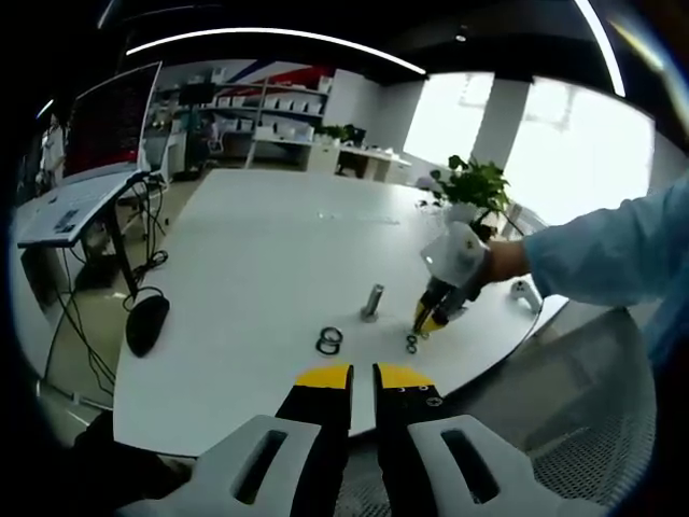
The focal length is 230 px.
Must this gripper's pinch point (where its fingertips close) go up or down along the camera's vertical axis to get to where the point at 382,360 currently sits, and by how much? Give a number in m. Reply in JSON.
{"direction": "down", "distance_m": 0.102}

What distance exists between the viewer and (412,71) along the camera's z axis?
3.84 metres

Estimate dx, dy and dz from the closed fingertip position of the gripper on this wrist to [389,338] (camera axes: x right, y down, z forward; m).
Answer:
(0.057, 0.080, 0.250)

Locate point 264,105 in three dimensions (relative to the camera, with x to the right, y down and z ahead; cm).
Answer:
(-210.0, -355.8, 393.7)

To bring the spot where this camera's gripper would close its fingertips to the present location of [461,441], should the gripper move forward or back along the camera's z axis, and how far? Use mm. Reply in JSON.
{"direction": "back", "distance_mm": 75}

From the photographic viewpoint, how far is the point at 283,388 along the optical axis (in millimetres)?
257

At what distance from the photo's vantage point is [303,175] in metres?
1.12

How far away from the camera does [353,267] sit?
0.52m

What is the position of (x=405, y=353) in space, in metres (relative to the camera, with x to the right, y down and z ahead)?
(0.080, 0.151, 0.353)

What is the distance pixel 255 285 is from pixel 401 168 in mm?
3974

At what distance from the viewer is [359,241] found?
2.083 feet

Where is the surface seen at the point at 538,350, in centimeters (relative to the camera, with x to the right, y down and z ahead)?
(46.8, 22.6, 41.6)

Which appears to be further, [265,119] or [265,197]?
[265,119]

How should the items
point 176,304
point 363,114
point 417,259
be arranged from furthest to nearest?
1. point 363,114
2. point 417,259
3. point 176,304

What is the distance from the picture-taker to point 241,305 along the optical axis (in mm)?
352

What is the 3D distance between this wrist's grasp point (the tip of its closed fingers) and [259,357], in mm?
227

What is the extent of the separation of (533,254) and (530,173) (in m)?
2.93

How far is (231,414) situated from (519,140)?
11.571 feet

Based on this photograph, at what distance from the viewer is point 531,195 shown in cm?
216.0

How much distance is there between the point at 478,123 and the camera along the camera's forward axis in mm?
2848

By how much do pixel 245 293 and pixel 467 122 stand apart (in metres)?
4.19

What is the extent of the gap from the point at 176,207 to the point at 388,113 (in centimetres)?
523.5

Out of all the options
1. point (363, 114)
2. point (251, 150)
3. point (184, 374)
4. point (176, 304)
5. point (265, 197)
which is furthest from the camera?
point (363, 114)

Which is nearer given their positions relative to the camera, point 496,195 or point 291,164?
point 496,195

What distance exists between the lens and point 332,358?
0.32 metres

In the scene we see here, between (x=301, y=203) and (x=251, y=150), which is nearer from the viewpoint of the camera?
(x=301, y=203)

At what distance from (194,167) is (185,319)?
4406mm
